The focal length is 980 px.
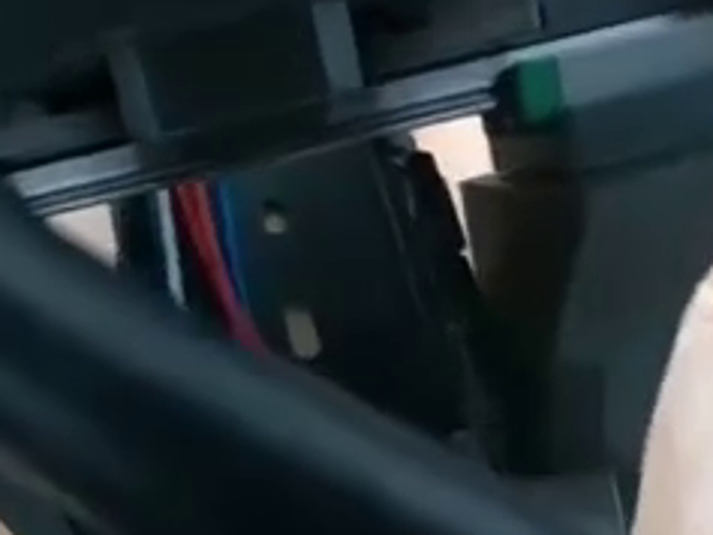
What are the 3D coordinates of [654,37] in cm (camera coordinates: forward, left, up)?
(9.1, -2.6, 2.0)

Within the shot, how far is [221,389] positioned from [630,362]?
7.0 centimetres

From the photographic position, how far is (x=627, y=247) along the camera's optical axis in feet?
0.317

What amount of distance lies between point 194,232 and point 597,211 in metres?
0.040

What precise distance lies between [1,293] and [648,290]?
7.4 cm

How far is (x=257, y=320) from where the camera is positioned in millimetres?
107

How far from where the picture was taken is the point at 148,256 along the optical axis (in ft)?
0.333

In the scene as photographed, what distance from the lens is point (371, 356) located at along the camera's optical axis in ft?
0.357

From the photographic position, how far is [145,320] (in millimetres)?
40

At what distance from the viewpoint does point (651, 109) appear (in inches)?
3.62

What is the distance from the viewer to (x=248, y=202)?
105mm

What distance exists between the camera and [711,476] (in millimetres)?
146

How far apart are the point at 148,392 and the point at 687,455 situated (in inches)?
4.95

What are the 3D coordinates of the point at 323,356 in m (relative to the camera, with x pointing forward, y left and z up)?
(0.108, 0.004, -0.010)

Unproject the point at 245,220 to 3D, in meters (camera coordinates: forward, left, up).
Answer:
(0.106, 0.012, 0.005)

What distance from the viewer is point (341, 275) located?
10.8 centimetres
